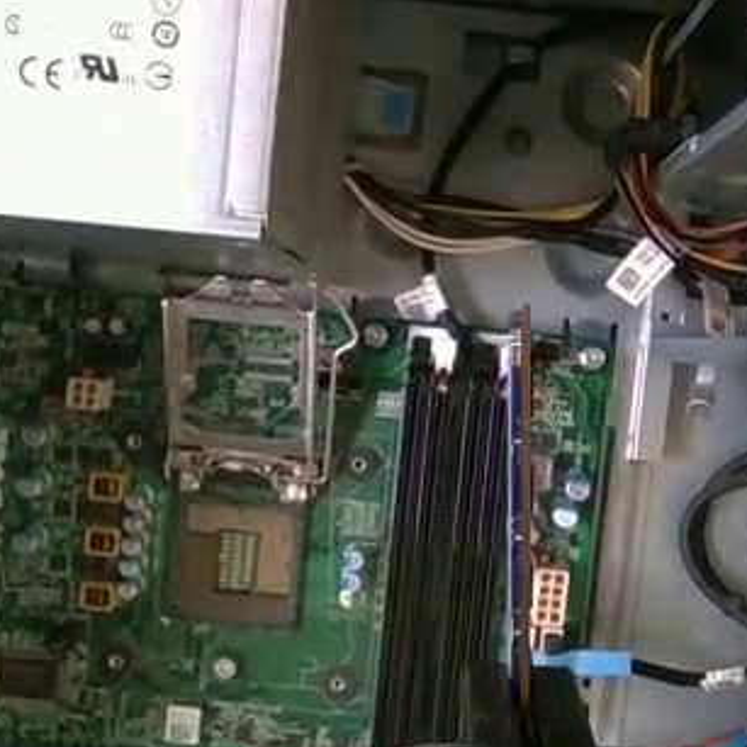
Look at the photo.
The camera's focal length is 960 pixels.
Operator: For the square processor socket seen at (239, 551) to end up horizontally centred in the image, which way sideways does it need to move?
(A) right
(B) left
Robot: (A) right
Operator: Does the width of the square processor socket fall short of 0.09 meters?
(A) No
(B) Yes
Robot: (B) Yes
